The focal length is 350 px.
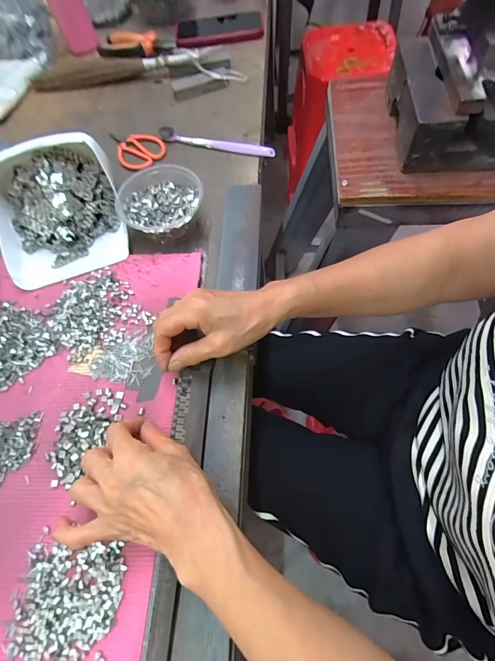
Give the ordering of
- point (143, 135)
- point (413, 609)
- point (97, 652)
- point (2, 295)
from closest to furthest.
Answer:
point (97, 652) → point (413, 609) → point (2, 295) → point (143, 135)

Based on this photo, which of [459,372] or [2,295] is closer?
[459,372]

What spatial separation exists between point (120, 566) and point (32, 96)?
0.757 m

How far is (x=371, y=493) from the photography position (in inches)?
16.66

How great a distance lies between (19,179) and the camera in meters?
0.448

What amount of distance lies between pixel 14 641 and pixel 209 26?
1008 mm

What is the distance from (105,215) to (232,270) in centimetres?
18.9

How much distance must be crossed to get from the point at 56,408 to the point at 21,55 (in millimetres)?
719

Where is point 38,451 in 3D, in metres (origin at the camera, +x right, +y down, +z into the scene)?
(-0.208, 0.120, 0.350)

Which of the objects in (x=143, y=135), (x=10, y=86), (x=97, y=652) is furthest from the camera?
(x=10, y=86)

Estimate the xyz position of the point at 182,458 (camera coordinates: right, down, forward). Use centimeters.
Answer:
(-5.3, 10.4, 28.7)

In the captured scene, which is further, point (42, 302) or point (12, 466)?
point (42, 302)

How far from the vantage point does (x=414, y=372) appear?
18.66 inches

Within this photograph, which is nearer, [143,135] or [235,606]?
[235,606]

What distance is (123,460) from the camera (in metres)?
0.270

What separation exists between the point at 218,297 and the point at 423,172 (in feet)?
1.321

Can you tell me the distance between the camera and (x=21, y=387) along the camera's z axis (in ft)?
1.255

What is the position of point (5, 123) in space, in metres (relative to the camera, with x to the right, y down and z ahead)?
(-0.422, -0.361, 0.613)

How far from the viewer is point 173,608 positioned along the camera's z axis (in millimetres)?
284

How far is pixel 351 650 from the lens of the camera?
0.234m

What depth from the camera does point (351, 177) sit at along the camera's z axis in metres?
0.534

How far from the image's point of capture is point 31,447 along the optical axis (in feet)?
1.152

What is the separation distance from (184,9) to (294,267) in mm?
709
